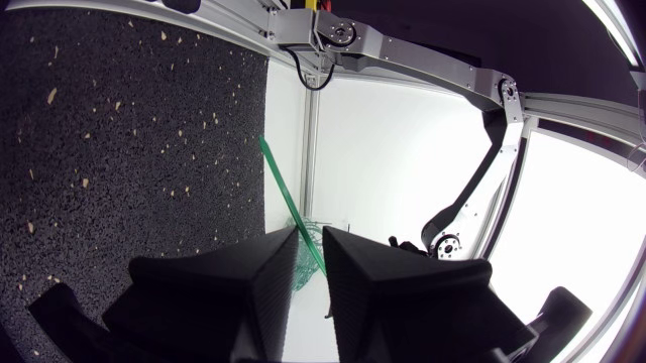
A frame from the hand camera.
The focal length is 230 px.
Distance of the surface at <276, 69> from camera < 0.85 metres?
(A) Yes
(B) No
(A)
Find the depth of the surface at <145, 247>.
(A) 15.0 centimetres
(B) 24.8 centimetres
(A)
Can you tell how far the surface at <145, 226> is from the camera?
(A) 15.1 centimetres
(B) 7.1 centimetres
(A)
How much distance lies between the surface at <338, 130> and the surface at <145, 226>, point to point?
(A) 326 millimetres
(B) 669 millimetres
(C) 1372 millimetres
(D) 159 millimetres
(B)
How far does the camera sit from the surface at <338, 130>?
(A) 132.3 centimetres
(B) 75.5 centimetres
(B)
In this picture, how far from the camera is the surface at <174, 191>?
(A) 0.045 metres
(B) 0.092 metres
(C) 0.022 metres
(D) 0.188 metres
(D)
